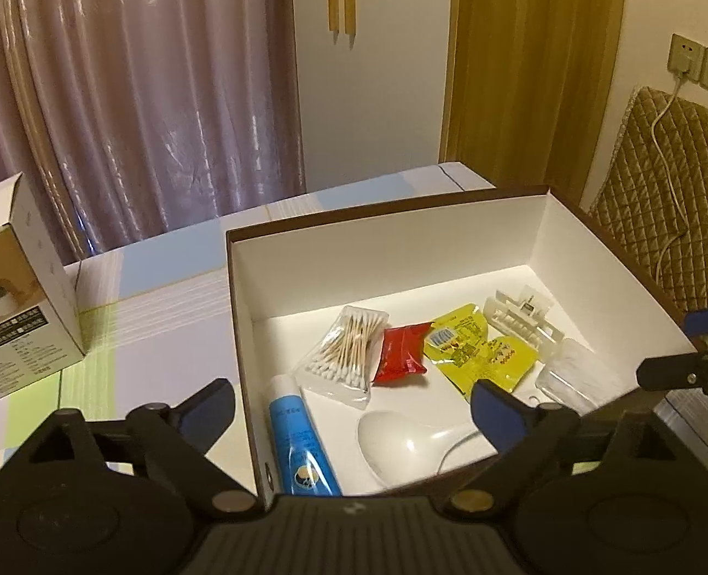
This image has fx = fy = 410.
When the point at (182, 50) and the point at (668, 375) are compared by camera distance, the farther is the point at (182, 50).
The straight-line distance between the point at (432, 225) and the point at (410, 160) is 43 cm.
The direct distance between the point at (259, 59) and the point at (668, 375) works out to 135 cm.
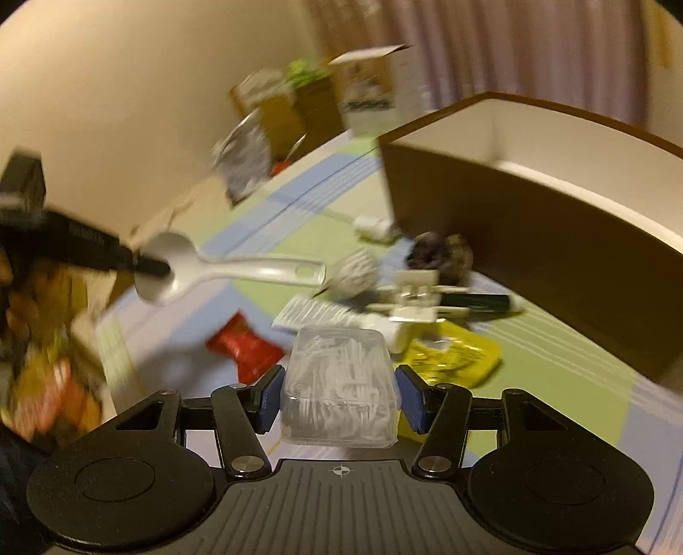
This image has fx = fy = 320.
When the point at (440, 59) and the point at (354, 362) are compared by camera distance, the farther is the point at (440, 59).
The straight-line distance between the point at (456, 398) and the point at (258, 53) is 206 cm.
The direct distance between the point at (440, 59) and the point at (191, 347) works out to 155 cm.
